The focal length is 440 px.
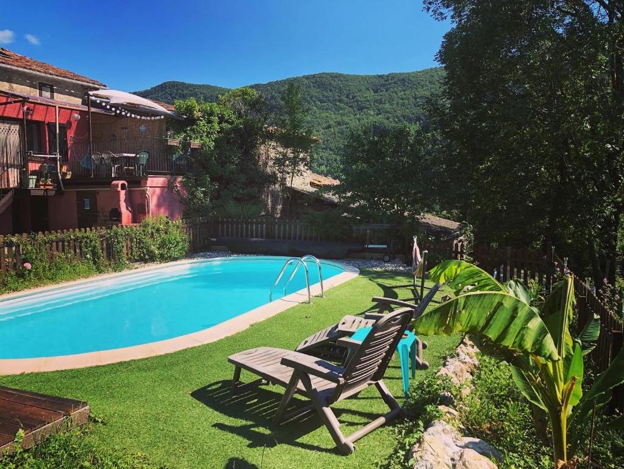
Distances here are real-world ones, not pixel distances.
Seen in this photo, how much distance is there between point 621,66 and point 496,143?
3927mm

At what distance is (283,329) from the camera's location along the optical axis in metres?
7.41

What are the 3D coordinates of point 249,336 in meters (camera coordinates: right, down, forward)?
(-1.00, 1.65, 7.03)

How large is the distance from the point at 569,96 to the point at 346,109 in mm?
31714

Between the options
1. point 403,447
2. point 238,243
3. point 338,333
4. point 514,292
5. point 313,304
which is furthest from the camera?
point 238,243

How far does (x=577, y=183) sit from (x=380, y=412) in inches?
488

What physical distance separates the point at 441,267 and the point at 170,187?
54.1 ft

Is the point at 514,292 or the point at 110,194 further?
the point at 110,194

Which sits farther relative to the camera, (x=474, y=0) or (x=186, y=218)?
(x=186, y=218)

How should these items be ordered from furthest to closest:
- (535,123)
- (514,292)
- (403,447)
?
1. (535,123)
2. (514,292)
3. (403,447)

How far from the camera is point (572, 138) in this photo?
13016 mm

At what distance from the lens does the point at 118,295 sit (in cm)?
1238

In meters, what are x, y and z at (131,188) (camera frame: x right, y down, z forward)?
(-7.52, -1.92, 18.16)

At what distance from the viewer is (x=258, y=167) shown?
21.8 metres

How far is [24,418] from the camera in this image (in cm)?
386

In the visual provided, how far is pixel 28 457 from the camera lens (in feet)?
11.5

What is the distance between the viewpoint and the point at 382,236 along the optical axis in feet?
55.1

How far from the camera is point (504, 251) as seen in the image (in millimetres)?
10586

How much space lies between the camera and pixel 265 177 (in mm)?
21547

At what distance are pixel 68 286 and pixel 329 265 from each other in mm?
8072

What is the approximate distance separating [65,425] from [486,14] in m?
14.7

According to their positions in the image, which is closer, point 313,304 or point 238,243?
point 313,304

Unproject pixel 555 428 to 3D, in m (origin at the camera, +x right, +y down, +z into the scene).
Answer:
(1.82, 1.45, 3.25)
